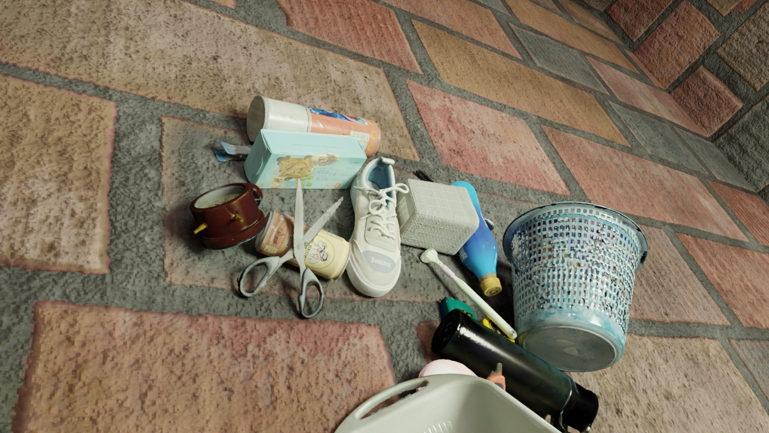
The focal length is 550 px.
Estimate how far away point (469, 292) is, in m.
0.83
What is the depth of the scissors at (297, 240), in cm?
68.6
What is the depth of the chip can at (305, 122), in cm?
90.2
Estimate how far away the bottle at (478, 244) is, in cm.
93.1
